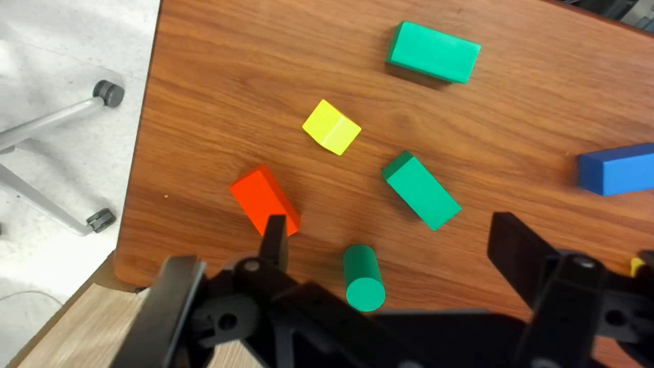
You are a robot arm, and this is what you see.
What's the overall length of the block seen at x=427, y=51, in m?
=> 0.064 m
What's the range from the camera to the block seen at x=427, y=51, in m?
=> 0.282 m
